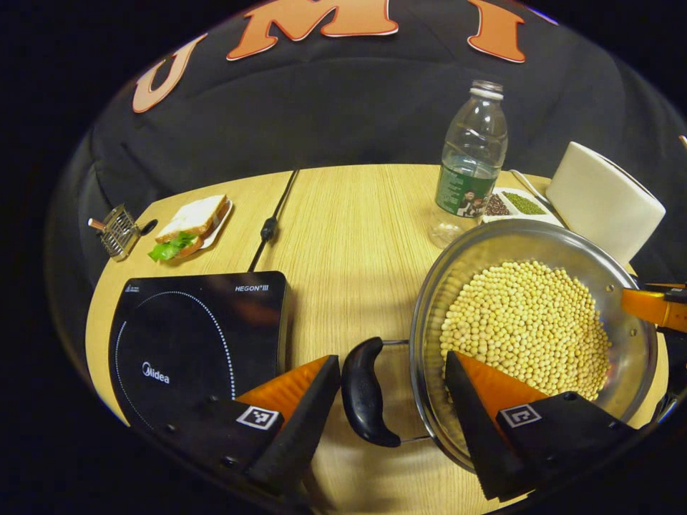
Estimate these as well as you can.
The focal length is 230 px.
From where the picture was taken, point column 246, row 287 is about 0.195 m away.
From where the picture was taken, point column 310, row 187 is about 0.397 m away.
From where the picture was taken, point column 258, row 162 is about 0.444 m away.
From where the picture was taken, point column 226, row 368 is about 0.141 m away.
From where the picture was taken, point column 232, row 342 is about 0.157 m away.
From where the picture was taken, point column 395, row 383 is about 0.170 m away.
